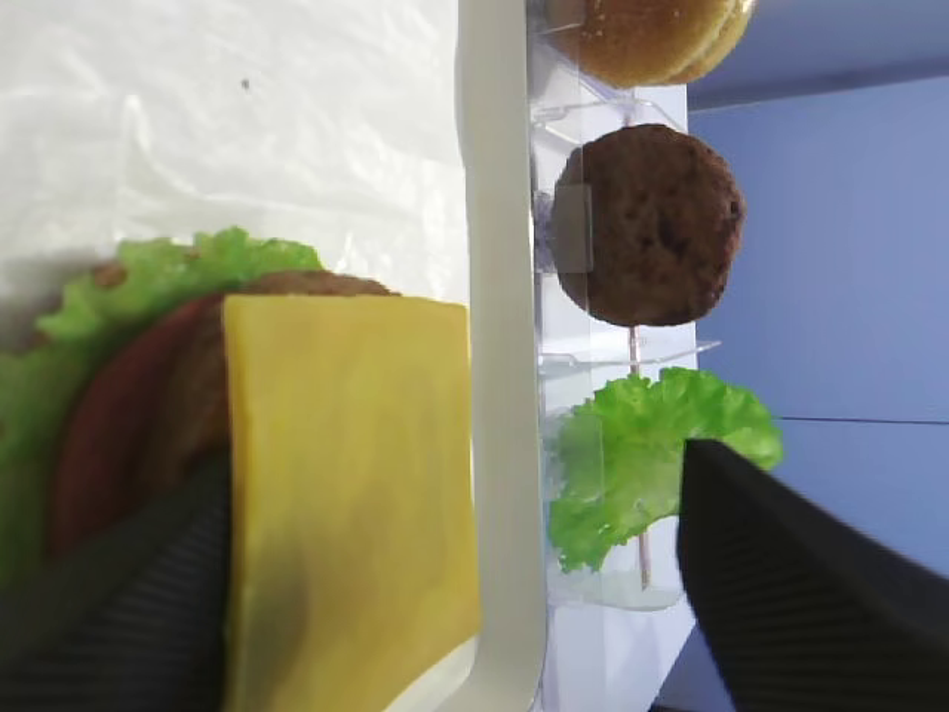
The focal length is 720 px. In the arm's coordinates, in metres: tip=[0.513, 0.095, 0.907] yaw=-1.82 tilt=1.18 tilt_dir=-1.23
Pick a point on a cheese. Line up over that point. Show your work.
Cheese: at (349, 491)
Going straight down, the gripper lands at: (337, 487)
Offset right in the picture ≈ 0.003 m
Offset up in the picture ≈ 0.000 m
Picture right, in the arm's axes = (cos(yaw), sin(yaw)) = (cos(-1.82), sin(-1.82)) = (-0.247, -0.969)
Picture up, in the arm's axes = (-sin(yaw), cos(yaw)) = (0.969, -0.247)
Move = offset right × picture right + offset up × picture up = 0.003 × (-0.247, -0.969) + 0.000 × (0.969, -0.247) = (-0.001, -0.003) m
Target = tip + move = (0.513, 0.095) + (-0.001, -0.003) = (0.512, 0.092) m
Distance to move = √((-0.001)² + (-0.003)²) = 0.003 m
Lined up before the move (within 0.02 m)? 0.003 < 0.02, so yes
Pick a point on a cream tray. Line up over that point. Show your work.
Cream tray: at (497, 297)
Going straight down, the gripper lands at: (337, 487)
Offset right in the picture ≈ 0.138 m
Offset up in the picture ≈ 0.064 m
Picture right, in the arm's axes = (cos(yaw), sin(yaw)) = (cos(-1.82), sin(-1.82)) = (-0.247, -0.969)
Picture up, in the arm's axes = (-sin(yaw), cos(yaw)) = (0.969, -0.247)
Move = offset right × picture right + offset up × picture up = 0.138 × (-0.247, -0.969) + 0.064 × (0.969, -0.247) = (0.028, -0.150) m
Target = tip + move = (0.513, 0.095) + (0.028, -0.150) = (0.541, -0.055) m
Distance to move = √(0.028² + (-0.150)²) = 0.153 m
Lined up before the move (within 0.02 m)? 0.153 ≥ 0.02, so no
